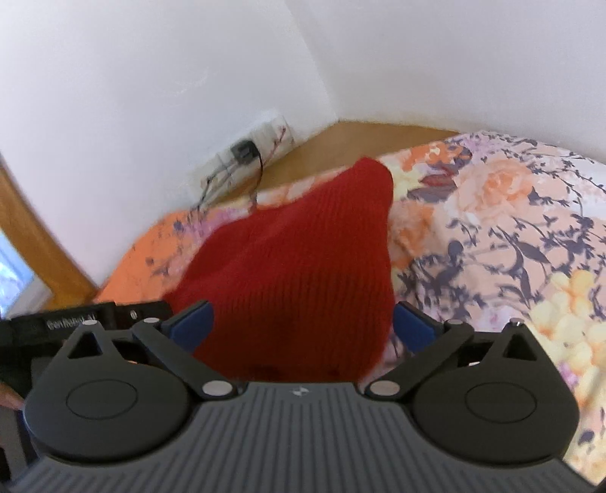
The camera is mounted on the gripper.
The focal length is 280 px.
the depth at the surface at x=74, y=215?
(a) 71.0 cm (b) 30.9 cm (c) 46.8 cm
(c) 46.8 cm
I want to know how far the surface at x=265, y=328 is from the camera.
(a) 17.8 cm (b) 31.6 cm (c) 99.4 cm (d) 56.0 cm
(a) 17.8 cm
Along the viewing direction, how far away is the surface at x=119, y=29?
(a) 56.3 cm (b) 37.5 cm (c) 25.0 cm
(b) 37.5 cm
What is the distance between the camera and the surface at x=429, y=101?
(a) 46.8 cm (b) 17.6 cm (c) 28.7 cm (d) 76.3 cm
(a) 46.8 cm
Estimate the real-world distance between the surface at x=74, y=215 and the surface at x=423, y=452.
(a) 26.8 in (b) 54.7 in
(a) 26.8 in
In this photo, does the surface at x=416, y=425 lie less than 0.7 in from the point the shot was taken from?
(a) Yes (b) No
(b) No
